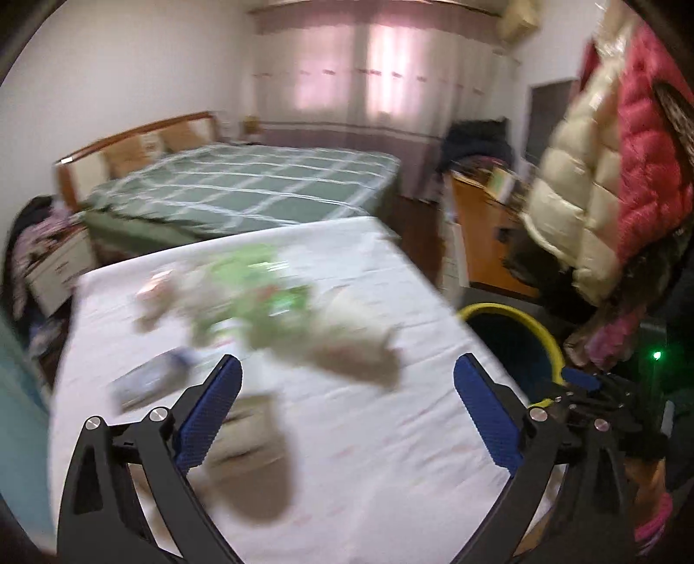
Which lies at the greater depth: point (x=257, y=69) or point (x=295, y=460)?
Point (x=257, y=69)

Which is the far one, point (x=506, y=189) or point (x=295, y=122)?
Point (x=295, y=122)

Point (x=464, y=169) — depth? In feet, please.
6.1 feet

